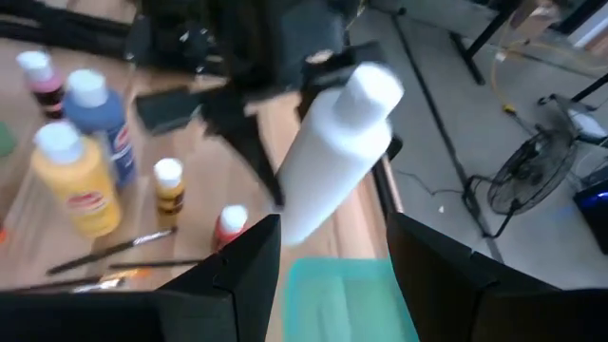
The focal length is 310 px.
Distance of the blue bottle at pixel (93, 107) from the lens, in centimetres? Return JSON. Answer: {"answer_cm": 29.0}
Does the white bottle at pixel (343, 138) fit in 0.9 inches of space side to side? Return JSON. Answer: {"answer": false}
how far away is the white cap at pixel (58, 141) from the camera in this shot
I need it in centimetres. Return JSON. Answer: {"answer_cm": 24.1}
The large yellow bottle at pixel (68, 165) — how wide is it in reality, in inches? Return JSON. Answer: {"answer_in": 2.0}
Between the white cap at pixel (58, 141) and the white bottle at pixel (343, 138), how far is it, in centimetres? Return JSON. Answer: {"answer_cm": 23.1}
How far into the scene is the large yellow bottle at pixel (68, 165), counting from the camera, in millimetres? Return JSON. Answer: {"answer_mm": 254}
